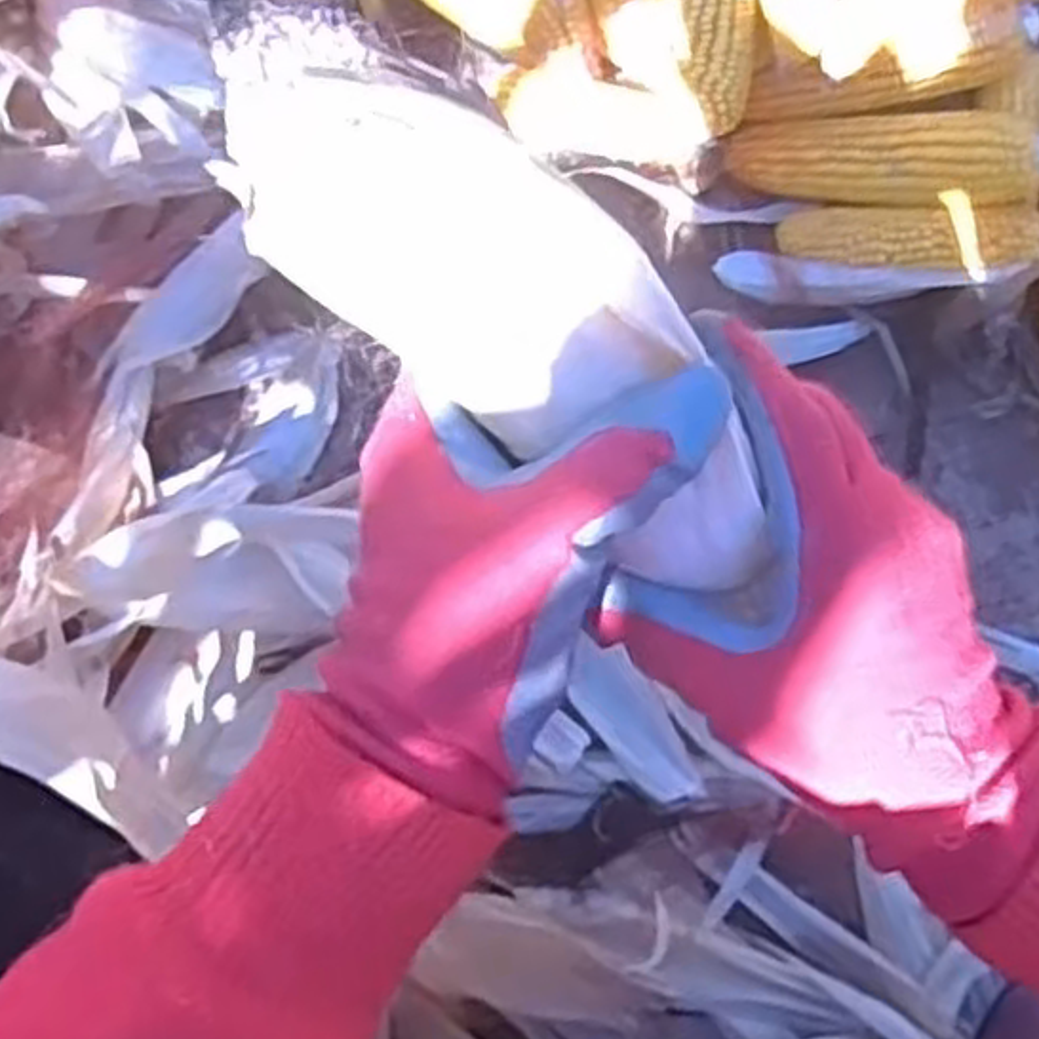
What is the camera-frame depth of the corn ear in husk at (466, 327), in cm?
29.9
